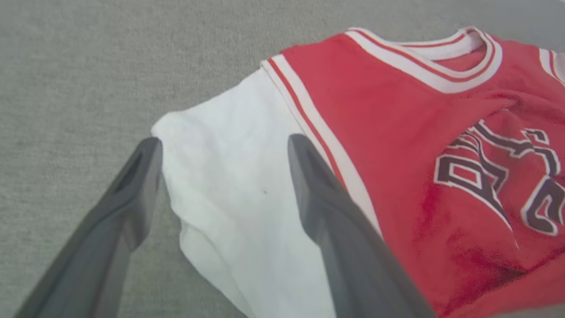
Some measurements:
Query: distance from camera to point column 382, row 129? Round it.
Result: approx. 0.21 meters
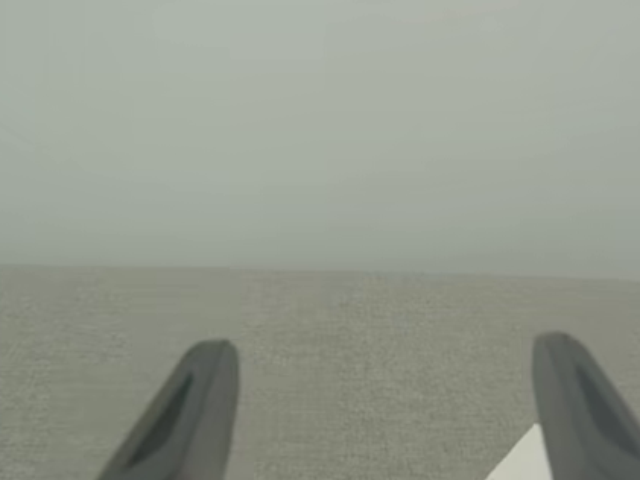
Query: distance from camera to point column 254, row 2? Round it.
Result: approx. 0.59 meters
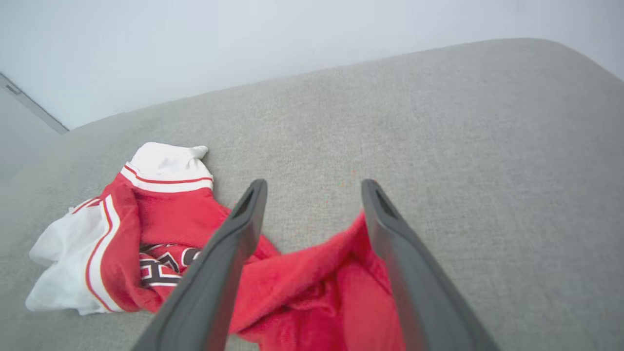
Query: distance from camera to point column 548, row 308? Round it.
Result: approx. 0.14 meters
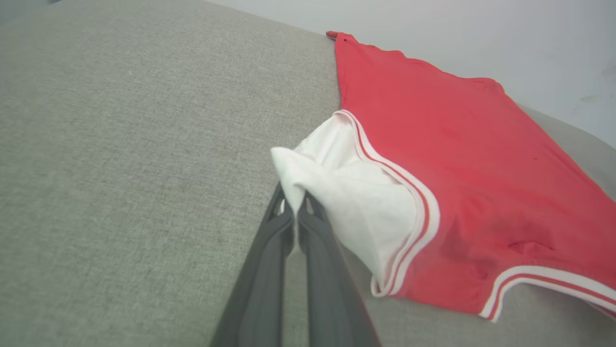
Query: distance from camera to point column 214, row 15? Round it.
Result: approx. 0.34 meters
